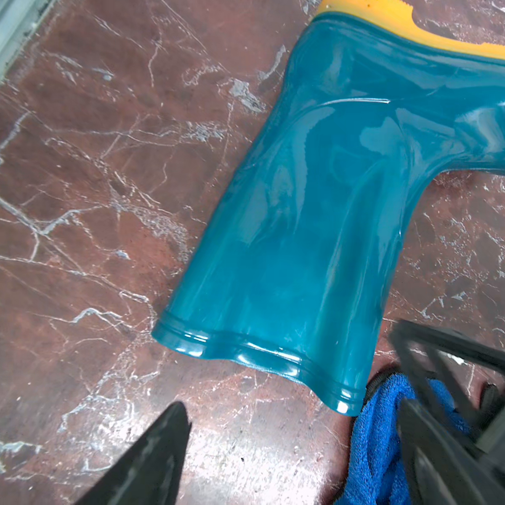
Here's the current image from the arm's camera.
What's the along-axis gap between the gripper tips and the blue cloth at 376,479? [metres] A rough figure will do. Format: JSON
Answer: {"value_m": 0.06}
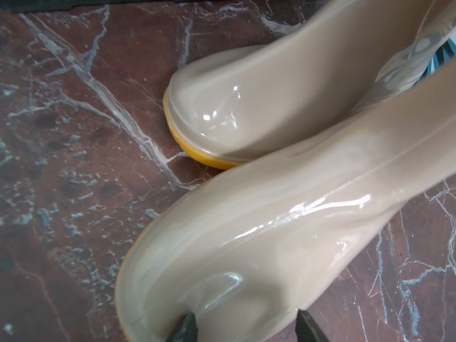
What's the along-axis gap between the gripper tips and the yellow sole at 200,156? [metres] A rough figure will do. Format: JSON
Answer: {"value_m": 0.07}
